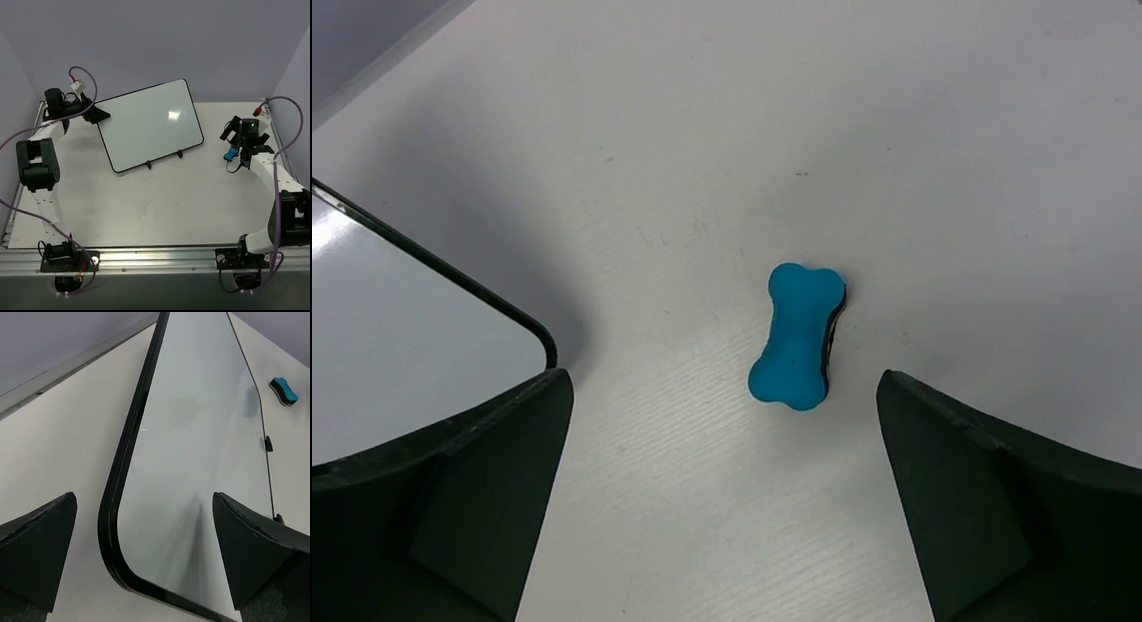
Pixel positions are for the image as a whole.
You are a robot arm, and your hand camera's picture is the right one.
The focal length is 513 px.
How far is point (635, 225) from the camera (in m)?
0.303
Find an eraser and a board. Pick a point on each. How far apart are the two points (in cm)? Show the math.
Eraser: at (798, 334), depth ~ 25.2 cm
Board: at (403, 324), depth ~ 25.8 cm
Difference across the image ~ 20.0 cm
Depth difference = 25.8 - 25.2 = 0.6 cm
Distance = sqrt(difference across the image**2 + depth difference**2) = sqrt(20.0**2 + 0.6**2) = 20.0 cm
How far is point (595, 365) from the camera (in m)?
0.302
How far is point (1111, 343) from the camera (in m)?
0.233
